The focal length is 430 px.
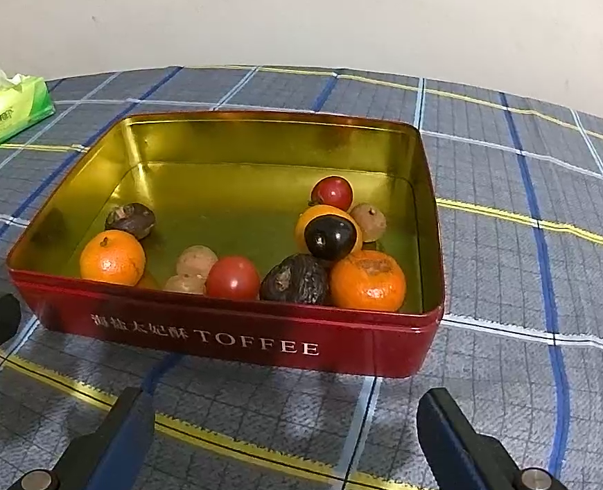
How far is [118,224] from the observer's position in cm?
26.4

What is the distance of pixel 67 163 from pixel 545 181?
445 mm

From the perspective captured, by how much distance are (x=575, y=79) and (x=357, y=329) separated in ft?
2.02

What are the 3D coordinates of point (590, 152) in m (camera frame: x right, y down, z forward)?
(0.322, -0.110, 0.389)

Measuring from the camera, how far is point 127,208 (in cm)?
27.2

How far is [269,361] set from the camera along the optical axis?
207 mm

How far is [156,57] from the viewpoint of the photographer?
65.9cm

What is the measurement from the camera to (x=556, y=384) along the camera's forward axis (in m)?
0.20

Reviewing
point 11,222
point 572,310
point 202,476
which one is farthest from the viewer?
point 11,222

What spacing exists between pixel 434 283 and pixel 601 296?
0.487 ft

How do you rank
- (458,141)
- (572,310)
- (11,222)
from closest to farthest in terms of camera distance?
(572,310) < (11,222) < (458,141)

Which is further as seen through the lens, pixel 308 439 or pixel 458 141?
pixel 458 141

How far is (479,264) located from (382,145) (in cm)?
11.4

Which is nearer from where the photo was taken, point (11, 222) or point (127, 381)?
point (127, 381)

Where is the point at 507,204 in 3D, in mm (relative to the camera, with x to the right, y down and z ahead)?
(164, -34, 312)

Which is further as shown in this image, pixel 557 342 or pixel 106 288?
pixel 557 342

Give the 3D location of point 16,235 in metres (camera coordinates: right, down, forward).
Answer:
(-0.231, -0.013, 0.292)

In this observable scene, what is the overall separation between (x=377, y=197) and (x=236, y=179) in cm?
10.9

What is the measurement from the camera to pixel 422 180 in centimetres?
26.7

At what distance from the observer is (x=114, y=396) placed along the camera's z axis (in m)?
0.20

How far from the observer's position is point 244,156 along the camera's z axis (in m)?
0.34

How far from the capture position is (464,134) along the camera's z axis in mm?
392

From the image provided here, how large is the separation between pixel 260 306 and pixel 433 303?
8.3 cm
